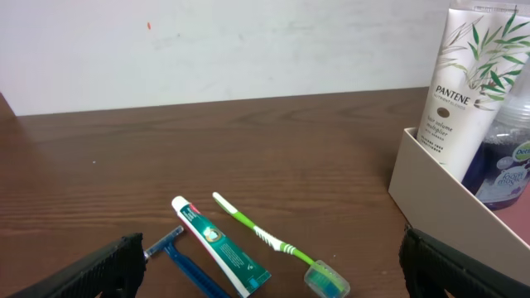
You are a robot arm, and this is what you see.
Would nudging the teal toothpaste tube seen at (247, 276) rightward in the camera's view give it more room from the Pantene tube seen at (484, 46)?
=> no
Shifting my gaze from the bottle seen at (495, 180) to the teal toothpaste tube seen at (247, 276) in this shot, do my eyes move right or left?
=> left
